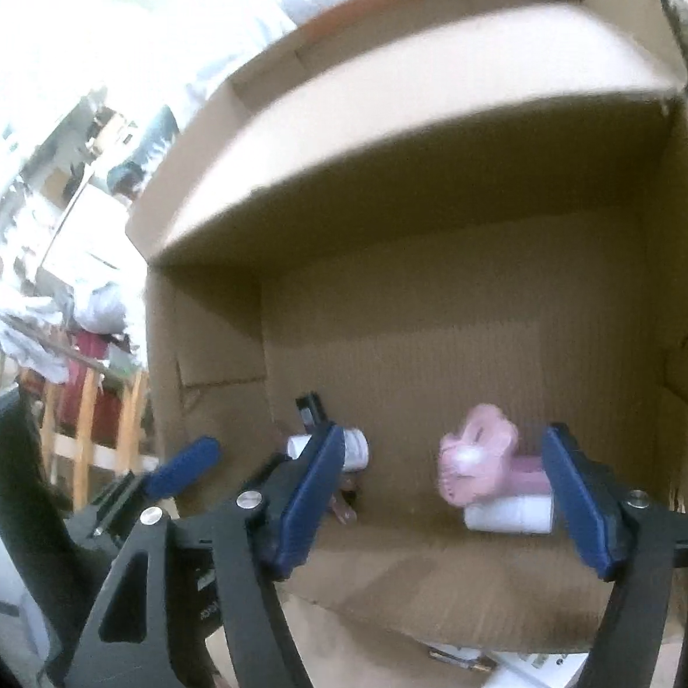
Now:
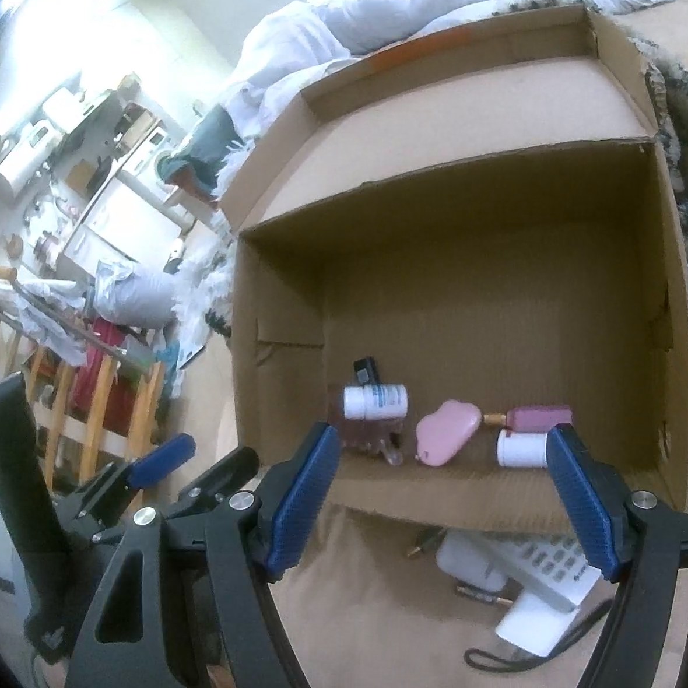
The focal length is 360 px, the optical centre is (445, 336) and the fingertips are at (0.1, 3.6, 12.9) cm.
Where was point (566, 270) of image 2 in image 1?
[553, 278]
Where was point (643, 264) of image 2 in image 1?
[655, 268]
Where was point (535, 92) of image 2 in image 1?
[500, 41]
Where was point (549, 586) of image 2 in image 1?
[529, 673]
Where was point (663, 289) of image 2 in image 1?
out of view
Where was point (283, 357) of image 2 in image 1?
[215, 400]
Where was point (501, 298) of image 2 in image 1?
[469, 319]
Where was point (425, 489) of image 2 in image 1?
[384, 560]
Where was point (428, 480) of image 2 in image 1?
[388, 549]
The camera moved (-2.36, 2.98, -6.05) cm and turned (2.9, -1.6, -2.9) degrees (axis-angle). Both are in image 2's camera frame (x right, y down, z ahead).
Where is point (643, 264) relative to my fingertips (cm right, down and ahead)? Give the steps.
Match in image 1: (655, 268)
Lens distortion: too large to triangulate
Estimated depth ≈ 21.4 cm
Right of the camera ≈ 13.4 cm
Down from the camera ≈ -4.9 cm
From the fingertips = (right, down, depth) − fingertips = (13.4, -4.9, 21.4) − (0.1, 3.6, 12.9) = (13.3, -8.5, 8.5) cm
Would the fingertips close on that exact spot? no
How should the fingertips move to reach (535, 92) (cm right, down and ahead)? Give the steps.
Match in image 1: (500, 41)
Lens distortion: too large to triangulate
Estimated depth ≈ 19.1 cm
Right of the camera ≈ 5.9 cm
Down from the camera ≈ -16.0 cm
From the fingertips = (right, down, depth) − fingertips = (5.9, -16.0, 19.1) − (0.1, 3.6, 12.9) = (5.8, -19.6, 6.2) cm
Would the fingertips close on that exact spot? no
